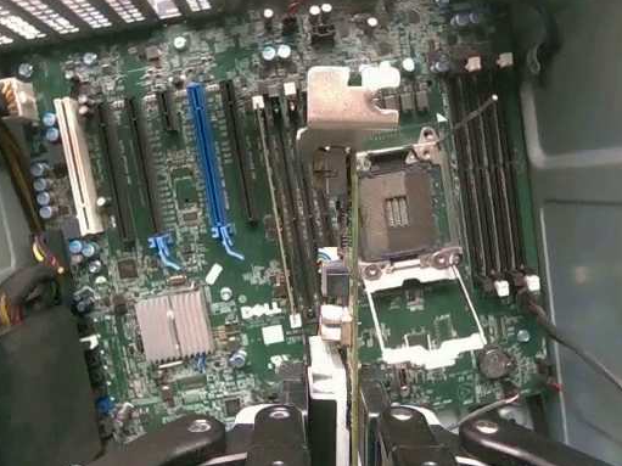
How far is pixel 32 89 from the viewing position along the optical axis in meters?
0.301

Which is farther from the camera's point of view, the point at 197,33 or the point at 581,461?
the point at 197,33

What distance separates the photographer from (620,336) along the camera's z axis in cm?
25.7

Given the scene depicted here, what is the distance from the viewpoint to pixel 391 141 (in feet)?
1.033

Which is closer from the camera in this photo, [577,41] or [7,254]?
[577,41]

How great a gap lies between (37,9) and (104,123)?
0.234ft

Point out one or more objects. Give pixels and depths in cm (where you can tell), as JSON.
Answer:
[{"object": "green motherboard", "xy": [194, 251], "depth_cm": 31.5}, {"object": "open processor socket", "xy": [399, 222], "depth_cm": 31.8}, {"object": "gpu", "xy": [336, 337]}]

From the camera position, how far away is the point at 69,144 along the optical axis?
0.958 ft

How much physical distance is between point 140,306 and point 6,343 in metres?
0.089

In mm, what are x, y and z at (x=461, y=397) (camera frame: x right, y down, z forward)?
(105, 114, 334)

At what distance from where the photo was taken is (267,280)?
319 mm

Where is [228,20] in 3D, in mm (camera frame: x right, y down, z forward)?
(-53, -136, 304)

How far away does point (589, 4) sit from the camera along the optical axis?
24.2 cm

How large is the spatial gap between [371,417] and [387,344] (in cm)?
21.9

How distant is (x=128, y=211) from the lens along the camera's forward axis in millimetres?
307

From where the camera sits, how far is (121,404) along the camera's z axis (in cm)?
32.2

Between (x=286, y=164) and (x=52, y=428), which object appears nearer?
(x=52, y=428)

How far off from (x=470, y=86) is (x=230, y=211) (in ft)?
0.578
